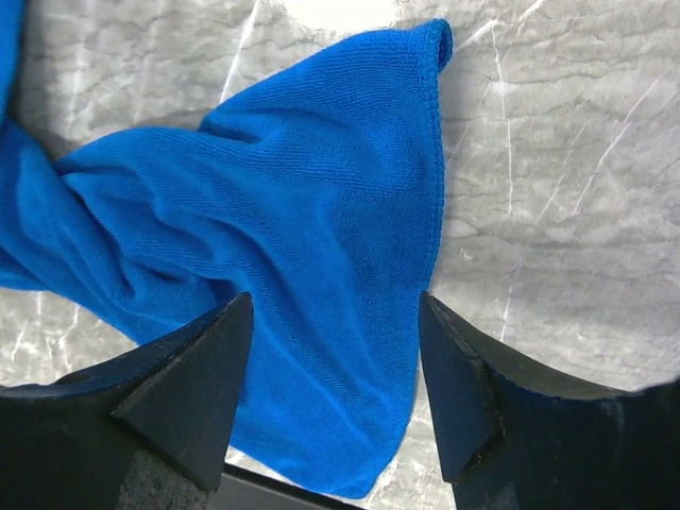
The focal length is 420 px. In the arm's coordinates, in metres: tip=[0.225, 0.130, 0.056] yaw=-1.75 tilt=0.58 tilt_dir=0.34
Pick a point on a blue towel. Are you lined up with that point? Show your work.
Blue towel: at (301, 199)
Where the gripper would land: (363, 264)
Offset right in the picture ≈ -0.025 m
Offset up in the picture ≈ 0.029 m
Picture right, in the arm's axes = (cos(yaw), sin(yaw)) = (cos(-1.75), sin(-1.75)) = (-0.178, -0.984)
Picture up, in the arm's axes = (-sin(yaw), cos(yaw)) = (0.984, -0.178)
Move = offset right · picture right + offset up · picture up = -0.025 · (-0.178, -0.984) + 0.029 · (0.984, -0.178) = (0.033, 0.019) m
Goal = tip + move = (0.225, 0.130) + (0.033, 0.019) = (0.258, 0.149) m
Distance to move = √(0.033² + 0.019²) = 0.038 m
Lined up (within 0.02 m)? 0.038 ≥ 0.02, so no
